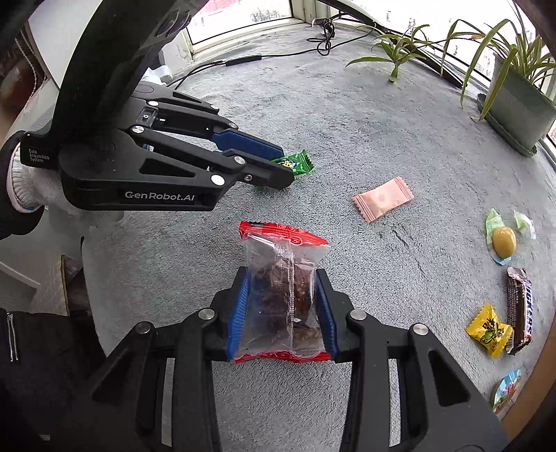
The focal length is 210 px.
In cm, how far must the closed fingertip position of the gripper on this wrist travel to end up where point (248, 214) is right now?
5.5

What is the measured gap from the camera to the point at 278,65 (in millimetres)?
292

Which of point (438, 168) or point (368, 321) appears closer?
point (368, 321)

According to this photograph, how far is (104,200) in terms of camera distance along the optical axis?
6.8cm

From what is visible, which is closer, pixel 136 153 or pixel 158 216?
pixel 136 153

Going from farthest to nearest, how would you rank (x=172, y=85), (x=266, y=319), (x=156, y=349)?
(x=172, y=85)
(x=266, y=319)
(x=156, y=349)

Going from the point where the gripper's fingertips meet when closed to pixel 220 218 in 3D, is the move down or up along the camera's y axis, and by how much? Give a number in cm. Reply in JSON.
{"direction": "up", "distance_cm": 3.7}

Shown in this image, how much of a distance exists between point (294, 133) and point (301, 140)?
0.01 metres

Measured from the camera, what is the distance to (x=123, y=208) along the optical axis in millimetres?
76

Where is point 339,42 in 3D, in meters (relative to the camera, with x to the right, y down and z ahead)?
(0.134, -0.393, 0.341)

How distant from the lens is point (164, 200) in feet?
0.28

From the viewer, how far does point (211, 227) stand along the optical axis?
0.16 metres

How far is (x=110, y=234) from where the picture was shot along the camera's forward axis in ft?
0.55

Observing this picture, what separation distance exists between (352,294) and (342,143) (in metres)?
0.13

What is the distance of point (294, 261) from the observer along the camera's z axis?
0.10m

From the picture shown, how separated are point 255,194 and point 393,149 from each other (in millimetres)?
135

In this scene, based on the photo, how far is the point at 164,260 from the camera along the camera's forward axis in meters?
0.15

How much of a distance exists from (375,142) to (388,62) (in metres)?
0.26

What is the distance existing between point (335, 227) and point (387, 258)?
4.3 centimetres

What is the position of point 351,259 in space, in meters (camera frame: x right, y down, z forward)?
(0.047, 0.026, 0.132)

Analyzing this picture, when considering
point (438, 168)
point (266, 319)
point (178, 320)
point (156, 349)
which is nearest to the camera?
point (156, 349)

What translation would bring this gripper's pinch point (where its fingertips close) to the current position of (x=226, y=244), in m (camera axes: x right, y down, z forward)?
(-0.039, -0.018, 0.020)

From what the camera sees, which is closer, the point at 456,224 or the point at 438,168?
the point at 456,224

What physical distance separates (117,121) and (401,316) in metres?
0.20

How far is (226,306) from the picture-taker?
0.08 meters

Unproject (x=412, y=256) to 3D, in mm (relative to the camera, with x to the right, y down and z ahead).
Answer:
(92, 26, 126)

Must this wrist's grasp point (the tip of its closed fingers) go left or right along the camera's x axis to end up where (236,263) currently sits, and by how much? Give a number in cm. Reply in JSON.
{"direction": "left", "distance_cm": 3.0}
